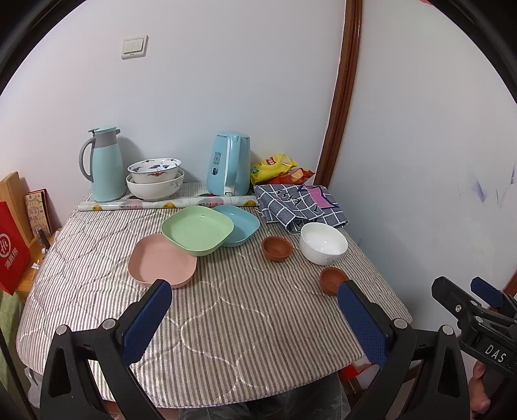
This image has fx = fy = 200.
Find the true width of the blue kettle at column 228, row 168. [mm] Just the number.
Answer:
131
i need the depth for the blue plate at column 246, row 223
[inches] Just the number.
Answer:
20.8
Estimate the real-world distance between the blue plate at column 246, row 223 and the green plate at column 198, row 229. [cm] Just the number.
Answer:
14.0
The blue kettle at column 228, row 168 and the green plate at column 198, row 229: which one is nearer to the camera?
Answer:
green plate
